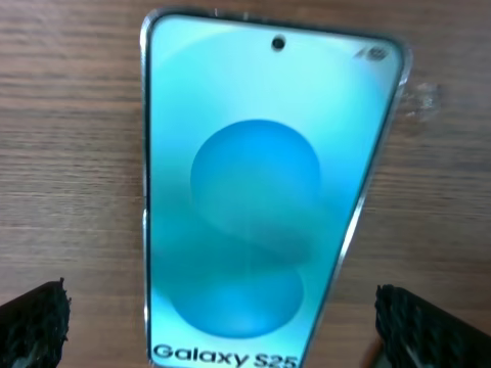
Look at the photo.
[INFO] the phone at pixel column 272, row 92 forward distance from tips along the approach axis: 2.6 cm
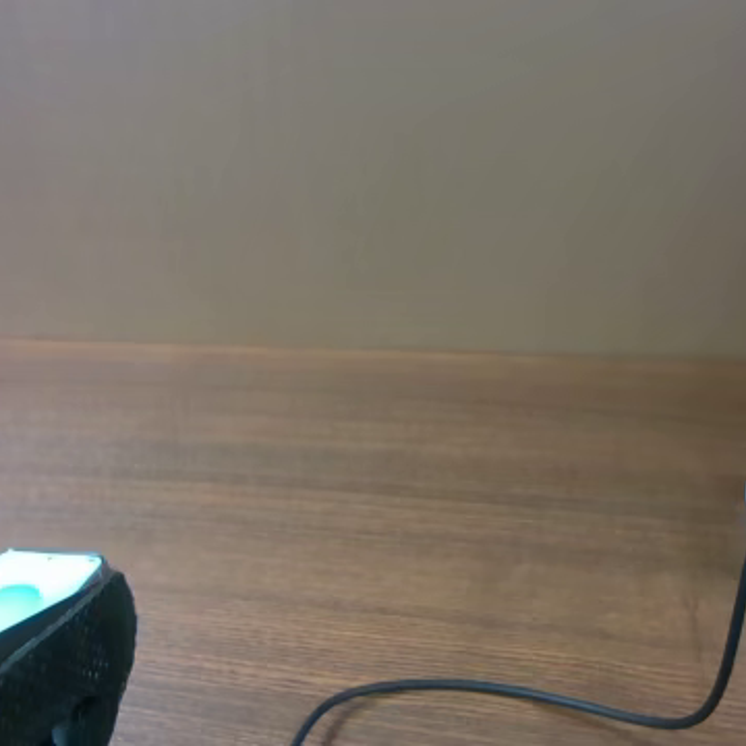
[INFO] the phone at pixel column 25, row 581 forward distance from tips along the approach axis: 20.9 cm
